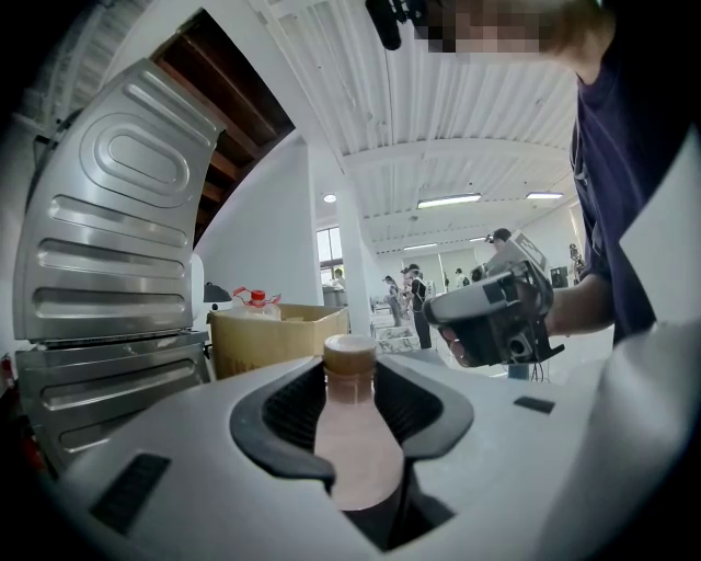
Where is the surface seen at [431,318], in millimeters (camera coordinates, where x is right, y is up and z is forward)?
(79, -38, 150)

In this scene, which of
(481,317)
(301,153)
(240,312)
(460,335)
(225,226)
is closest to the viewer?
(481,317)

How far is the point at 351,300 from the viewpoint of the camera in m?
1.968

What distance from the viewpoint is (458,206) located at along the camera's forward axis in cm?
335.5

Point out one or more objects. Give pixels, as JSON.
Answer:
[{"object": "pale pink bottle", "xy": [353, 430]}]

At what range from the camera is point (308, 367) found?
0.308ft

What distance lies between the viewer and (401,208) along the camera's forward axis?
3383mm

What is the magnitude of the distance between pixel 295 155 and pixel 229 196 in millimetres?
754

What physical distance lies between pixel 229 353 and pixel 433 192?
3.637 metres

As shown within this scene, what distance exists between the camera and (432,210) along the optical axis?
3.566 m

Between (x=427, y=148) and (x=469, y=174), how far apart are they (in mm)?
1291

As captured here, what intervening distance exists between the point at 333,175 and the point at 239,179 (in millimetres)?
1082

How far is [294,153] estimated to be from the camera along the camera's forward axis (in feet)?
4.337

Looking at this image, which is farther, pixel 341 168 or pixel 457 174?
pixel 457 174

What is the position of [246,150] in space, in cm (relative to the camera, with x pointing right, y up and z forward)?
(-90.8, 113.8, 109.2)

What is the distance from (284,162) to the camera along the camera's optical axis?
133.7cm

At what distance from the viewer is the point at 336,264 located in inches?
164.73

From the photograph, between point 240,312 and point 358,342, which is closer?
point 358,342
